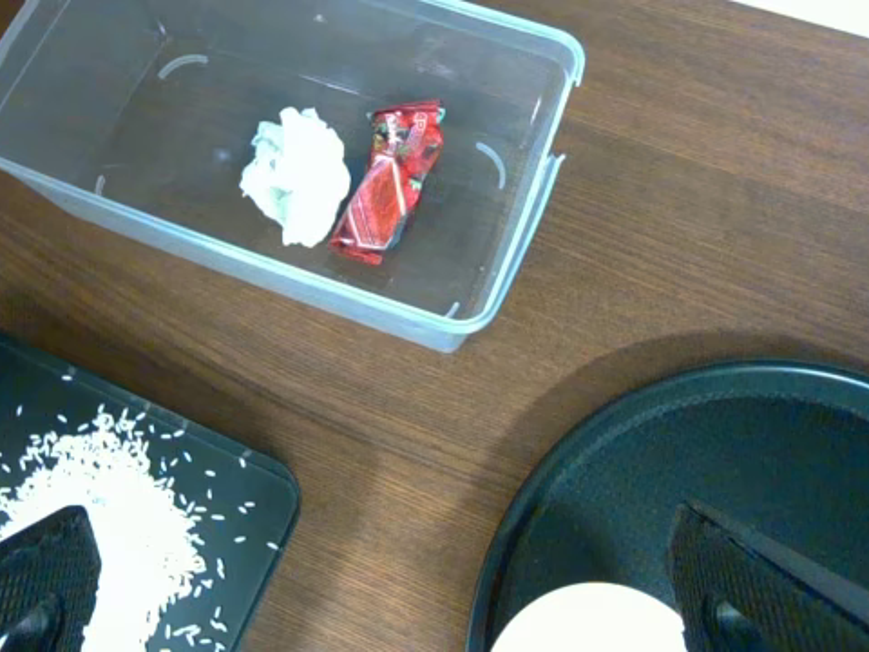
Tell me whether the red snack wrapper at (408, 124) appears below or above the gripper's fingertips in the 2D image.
Above.
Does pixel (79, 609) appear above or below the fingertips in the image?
Below.
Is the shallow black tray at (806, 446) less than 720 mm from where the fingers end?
Yes.
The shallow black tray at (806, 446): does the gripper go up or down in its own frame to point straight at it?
Down.
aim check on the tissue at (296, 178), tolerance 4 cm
No.
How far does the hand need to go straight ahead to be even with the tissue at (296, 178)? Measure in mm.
307 mm.
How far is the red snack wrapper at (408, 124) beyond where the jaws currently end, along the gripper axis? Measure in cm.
34.6 cm.
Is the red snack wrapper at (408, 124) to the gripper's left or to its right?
Right.
